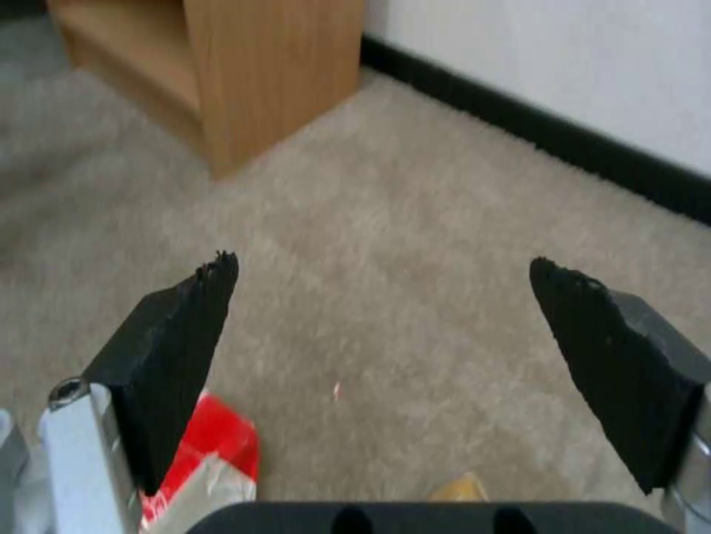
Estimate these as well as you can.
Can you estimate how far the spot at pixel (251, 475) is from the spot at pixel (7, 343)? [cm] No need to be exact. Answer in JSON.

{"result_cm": 25}

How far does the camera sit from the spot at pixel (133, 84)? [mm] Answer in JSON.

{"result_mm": 556}

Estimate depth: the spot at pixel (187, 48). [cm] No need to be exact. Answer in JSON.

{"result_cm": 54}

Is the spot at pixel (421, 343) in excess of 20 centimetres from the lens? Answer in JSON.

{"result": true}

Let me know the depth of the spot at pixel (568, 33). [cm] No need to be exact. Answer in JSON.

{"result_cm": 52}

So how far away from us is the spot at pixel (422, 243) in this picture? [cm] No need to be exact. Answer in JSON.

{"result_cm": 45}

